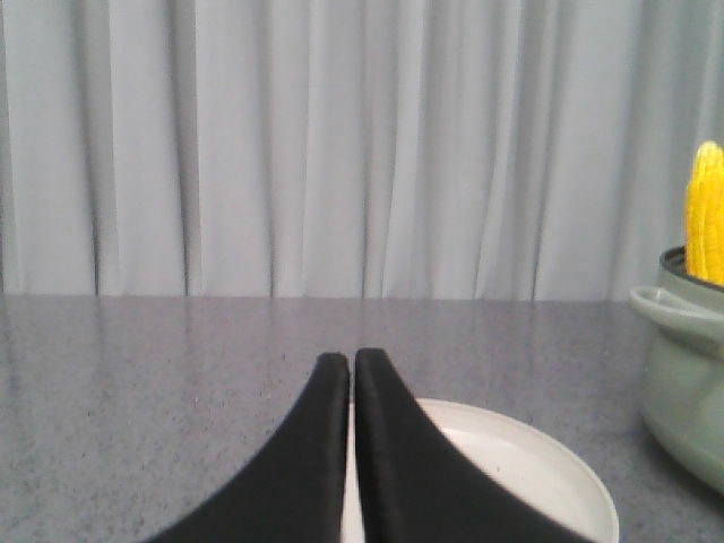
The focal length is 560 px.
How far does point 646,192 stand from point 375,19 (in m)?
0.44

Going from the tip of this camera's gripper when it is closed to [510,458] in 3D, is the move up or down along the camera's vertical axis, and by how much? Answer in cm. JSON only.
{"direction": "down", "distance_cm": 10.8}

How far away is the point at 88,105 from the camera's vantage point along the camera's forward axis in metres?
0.75

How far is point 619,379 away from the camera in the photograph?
527 mm

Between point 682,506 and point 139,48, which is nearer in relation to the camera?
point 682,506

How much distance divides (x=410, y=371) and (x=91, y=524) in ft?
0.98

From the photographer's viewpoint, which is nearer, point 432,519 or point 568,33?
point 432,519

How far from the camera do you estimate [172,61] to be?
28.82 inches

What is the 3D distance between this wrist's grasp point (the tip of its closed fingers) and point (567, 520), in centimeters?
25.5

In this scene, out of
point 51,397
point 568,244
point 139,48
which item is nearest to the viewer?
point 51,397

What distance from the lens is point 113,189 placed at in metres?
0.77

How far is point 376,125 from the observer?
75.9 centimetres

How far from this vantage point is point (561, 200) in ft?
2.51

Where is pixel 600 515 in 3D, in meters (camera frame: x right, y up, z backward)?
(0.131, -0.142, -0.298)

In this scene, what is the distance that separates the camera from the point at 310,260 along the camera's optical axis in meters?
0.78

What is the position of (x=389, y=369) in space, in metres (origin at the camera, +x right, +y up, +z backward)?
(0.007, -0.023, -0.106)

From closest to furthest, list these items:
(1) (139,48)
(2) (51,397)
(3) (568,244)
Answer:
(2) (51,397) → (1) (139,48) → (3) (568,244)

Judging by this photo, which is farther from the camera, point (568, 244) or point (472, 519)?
point (568, 244)

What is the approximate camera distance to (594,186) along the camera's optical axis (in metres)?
0.76

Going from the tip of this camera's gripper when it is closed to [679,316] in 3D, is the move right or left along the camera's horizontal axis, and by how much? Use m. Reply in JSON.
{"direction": "right", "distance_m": 0.185}

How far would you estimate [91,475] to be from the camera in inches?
14.33

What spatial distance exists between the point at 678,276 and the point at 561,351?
0.831 ft

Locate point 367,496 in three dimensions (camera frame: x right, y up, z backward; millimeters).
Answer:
(2, -39, -87)

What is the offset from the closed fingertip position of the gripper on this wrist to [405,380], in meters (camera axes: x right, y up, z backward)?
(0.050, -0.094, -0.397)

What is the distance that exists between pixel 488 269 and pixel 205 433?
1.580 ft

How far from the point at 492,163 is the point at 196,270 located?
0.43 metres

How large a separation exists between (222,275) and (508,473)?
0.51 metres
